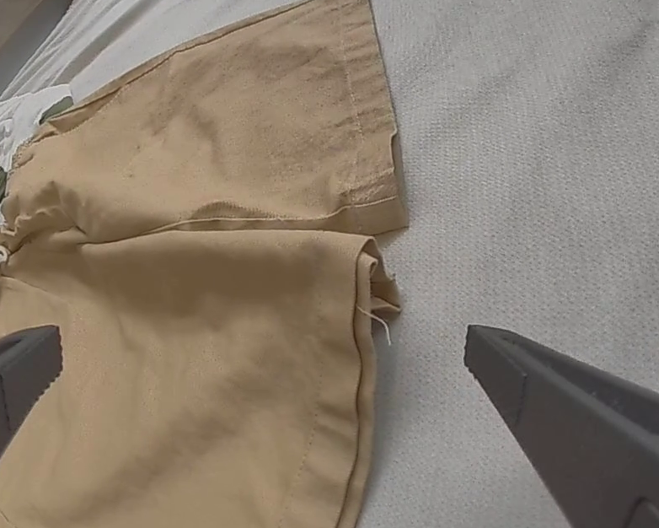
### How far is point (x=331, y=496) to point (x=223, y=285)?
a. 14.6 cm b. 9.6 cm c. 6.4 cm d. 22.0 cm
b.

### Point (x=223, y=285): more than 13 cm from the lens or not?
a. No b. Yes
b.

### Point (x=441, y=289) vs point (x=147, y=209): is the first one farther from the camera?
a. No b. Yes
a.

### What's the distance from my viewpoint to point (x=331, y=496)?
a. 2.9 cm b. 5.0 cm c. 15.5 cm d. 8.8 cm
c.

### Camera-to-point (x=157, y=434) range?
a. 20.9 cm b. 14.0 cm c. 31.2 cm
a.

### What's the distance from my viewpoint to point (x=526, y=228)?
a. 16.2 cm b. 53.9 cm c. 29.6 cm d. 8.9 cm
a.

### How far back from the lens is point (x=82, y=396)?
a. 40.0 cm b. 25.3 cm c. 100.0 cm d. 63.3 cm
b.

